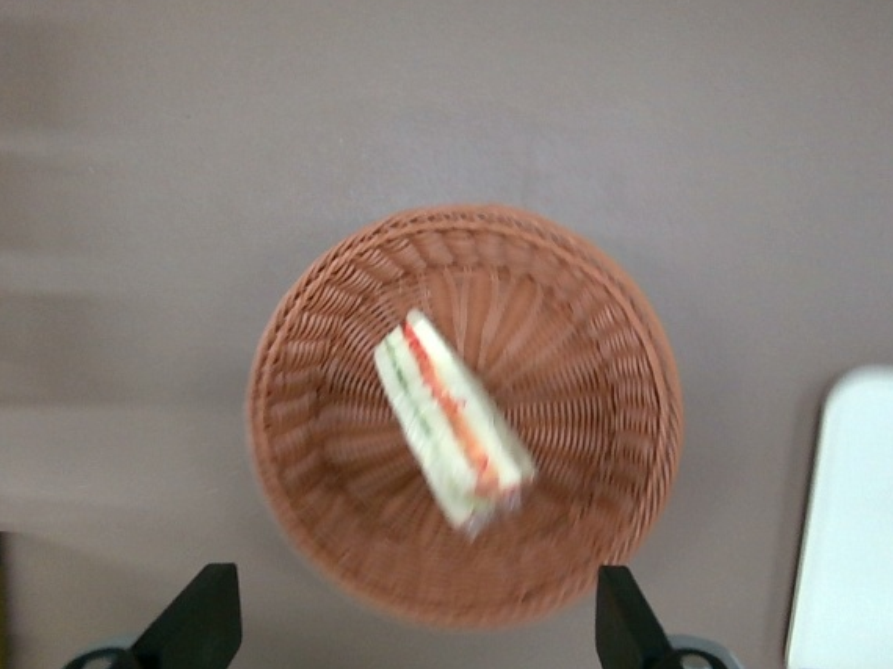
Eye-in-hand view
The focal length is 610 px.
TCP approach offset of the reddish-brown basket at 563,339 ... 28.2 centimeters
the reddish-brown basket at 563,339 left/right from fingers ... Right 8.2 centimeters
